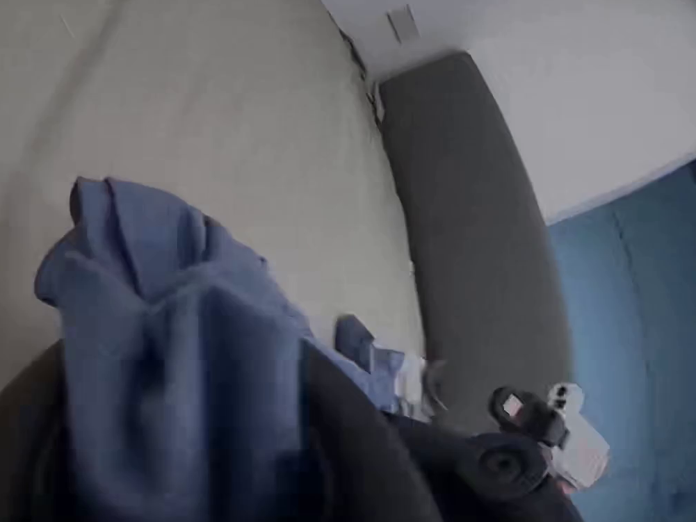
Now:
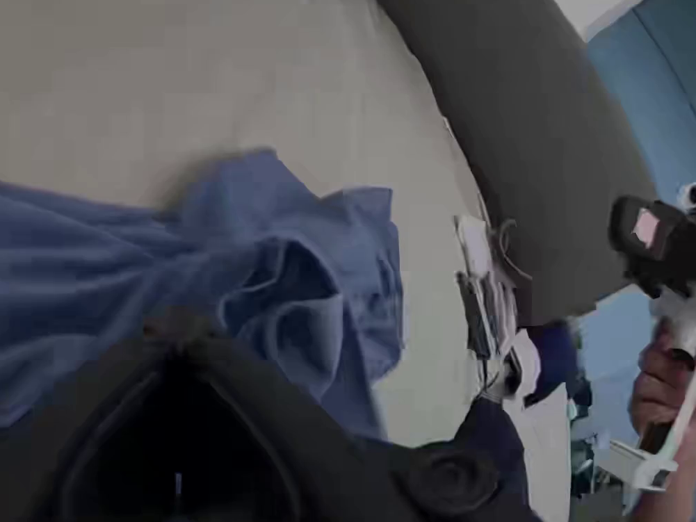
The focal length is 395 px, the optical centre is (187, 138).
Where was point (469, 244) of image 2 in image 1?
[407, 376]
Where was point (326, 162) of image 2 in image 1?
[344, 306]
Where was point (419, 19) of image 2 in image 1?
[413, 167]
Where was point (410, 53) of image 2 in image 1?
[397, 195]
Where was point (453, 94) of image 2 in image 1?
[423, 241]
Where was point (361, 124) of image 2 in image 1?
[363, 273]
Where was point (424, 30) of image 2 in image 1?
[414, 178]
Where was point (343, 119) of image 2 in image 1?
[356, 270]
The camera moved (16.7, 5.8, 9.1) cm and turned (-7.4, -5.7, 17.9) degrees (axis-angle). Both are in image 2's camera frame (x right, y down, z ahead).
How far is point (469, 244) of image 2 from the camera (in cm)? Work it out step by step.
In image 1: (407, 376)
Lens distortion: too large to triangulate
Depth by eye ≈ 60.2 cm
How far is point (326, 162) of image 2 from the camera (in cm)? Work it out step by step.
In image 1: (344, 306)
Lens distortion: too large to triangulate
Depth by eye ≈ 37.1 cm
